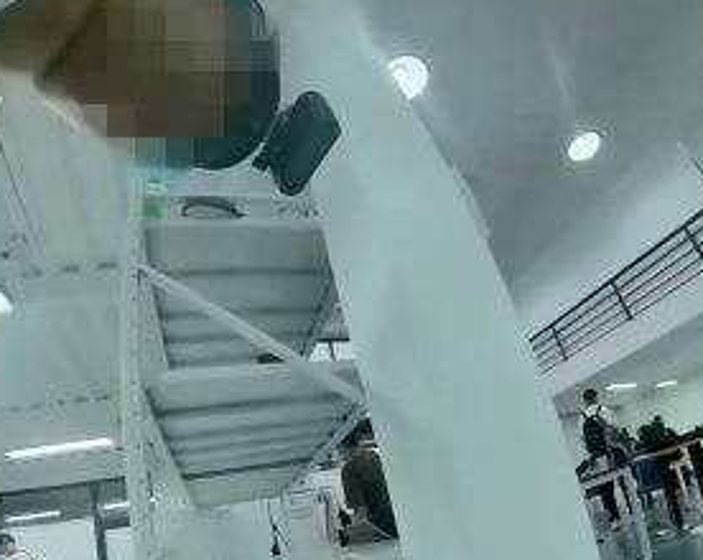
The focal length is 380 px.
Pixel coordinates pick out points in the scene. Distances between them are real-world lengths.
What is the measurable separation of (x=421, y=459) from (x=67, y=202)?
2.240 m

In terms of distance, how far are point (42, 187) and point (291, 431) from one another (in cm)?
182.6

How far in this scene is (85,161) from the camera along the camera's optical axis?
70.03 inches

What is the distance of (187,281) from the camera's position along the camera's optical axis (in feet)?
3.693

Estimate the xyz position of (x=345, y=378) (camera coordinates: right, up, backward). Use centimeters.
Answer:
(-1.4, -20.1, -78.9)

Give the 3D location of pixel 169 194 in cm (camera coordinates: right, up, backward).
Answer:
(-43.1, 22.4, -93.4)

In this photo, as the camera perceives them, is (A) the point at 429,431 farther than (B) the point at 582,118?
No

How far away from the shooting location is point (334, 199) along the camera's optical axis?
0.898m

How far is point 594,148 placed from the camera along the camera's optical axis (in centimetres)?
508.6

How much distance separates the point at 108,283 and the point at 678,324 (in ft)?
20.853

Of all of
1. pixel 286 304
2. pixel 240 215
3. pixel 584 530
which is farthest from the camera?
pixel 286 304

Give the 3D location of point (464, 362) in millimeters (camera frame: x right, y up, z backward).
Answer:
(175, -120, -571)

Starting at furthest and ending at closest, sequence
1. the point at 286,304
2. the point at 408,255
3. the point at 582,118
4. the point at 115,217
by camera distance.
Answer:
the point at 582,118
the point at 115,217
the point at 286,304
the point at 408,255

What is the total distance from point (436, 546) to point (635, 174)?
6.481m

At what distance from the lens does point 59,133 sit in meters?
1.626

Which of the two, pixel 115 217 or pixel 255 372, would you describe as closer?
pixel 255 372

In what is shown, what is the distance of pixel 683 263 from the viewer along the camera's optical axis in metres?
4.542

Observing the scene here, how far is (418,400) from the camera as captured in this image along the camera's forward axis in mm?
551

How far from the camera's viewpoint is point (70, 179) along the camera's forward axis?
71.45 inches

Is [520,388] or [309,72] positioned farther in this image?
[309,72]

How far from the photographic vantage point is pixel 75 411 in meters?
3.430

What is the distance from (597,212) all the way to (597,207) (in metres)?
0.088

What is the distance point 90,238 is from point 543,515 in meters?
2.540
